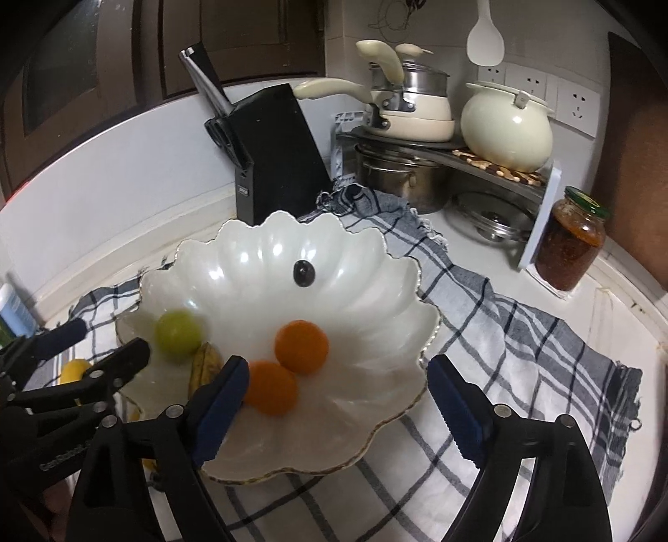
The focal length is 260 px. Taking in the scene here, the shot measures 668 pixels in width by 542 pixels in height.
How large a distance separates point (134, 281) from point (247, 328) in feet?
0.796

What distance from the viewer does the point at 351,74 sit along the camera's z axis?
419 millimetres

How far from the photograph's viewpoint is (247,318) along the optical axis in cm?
26.7

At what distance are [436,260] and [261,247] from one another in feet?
0.730

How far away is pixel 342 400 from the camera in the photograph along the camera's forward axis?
0.194 metres

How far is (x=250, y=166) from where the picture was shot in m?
0.332

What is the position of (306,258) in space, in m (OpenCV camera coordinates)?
(-0.037, -0.034, 0.303)

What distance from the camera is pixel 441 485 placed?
5.60 inches

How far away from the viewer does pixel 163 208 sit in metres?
0.371

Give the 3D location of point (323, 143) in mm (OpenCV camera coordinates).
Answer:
(-28, -277, 444)

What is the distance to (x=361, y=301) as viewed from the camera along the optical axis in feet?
0.879

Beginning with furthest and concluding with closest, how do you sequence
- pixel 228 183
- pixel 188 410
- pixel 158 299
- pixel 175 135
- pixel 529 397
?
pixel 228 183
pixel 175 135
pixel 158 299
pixel 529 397
pixel 188 410

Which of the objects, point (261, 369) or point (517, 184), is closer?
point (261, 369)

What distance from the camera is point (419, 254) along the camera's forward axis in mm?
331

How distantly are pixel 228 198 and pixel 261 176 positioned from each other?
4.98 inches

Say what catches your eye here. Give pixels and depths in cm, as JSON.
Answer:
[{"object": "cream casserole", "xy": [507, 134], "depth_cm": 25.5}, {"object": "scalloped bowl", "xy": [401, 267], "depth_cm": 23.8}]

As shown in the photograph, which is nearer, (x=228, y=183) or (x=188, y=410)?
(x=188, y=410)

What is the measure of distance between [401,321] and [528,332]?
6.29 inches
